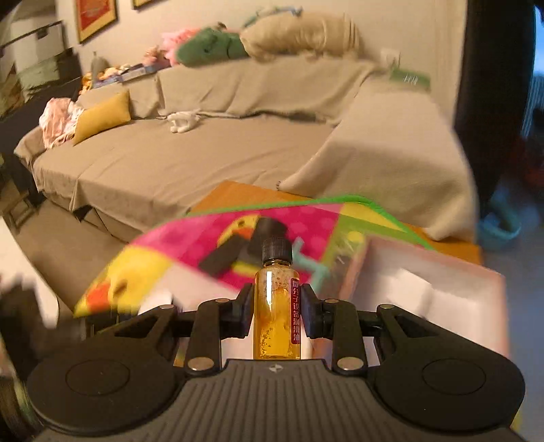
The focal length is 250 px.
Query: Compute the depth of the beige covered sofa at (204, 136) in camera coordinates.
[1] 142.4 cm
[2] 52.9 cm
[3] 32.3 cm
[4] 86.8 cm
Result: 4
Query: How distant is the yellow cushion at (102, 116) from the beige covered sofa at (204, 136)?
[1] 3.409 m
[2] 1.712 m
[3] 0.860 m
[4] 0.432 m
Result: 3
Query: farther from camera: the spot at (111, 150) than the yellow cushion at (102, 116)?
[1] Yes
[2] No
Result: 2
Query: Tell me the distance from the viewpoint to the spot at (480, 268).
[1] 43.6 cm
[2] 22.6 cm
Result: 2
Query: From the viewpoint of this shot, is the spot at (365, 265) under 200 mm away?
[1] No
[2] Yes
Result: 1
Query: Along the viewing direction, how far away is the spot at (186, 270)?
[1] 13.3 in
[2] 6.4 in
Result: 1
